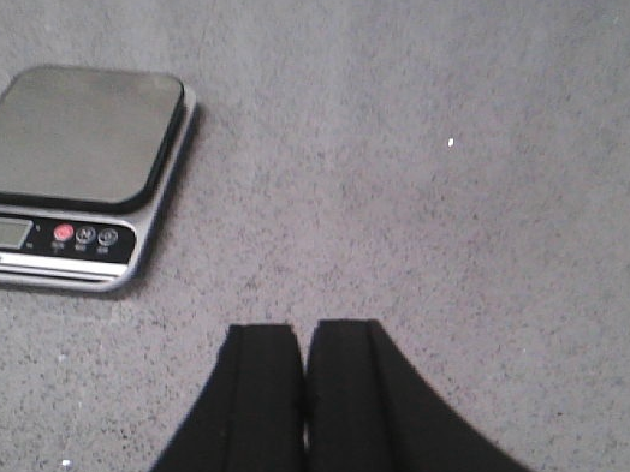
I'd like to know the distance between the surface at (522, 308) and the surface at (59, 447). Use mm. 283 millimeters
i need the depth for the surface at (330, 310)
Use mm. 377 millimeters
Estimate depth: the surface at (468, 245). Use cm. 41.5 centimeters
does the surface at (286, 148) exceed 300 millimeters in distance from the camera Yep
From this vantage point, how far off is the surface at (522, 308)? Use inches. 15.1 inches
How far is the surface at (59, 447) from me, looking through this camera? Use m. 0.317 meters
